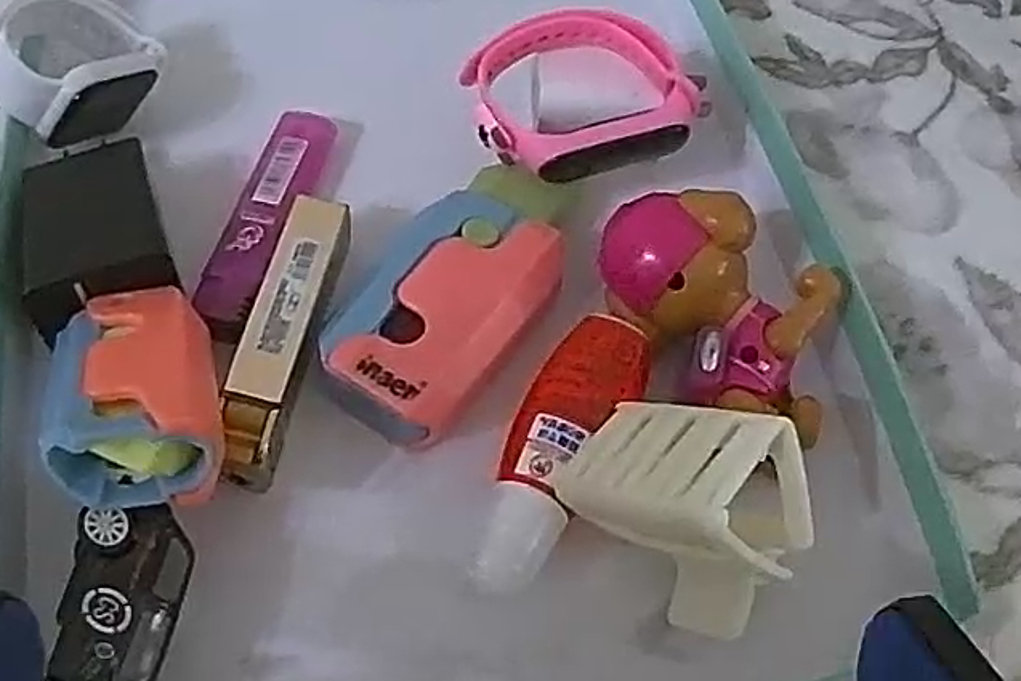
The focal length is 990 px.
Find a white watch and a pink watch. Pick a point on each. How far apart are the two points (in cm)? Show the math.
White watch: pixel (72, 79), depth ≈ 27.4 cm
Pink watch: pixel (651, 130), depth ≈ 26.9 cm
Difference across the image ≈ 17.0 cm
Depth difference = 27.4 - 26.9 = 0.5 cm
Straight-line distance = sqrt(difference across the image^2 + depth difference^2) = sqrt(17.0^2 + 0.5^2) = 17.0 cm
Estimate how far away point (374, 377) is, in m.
0.241
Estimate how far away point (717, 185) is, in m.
0.304
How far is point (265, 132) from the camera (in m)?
0.315
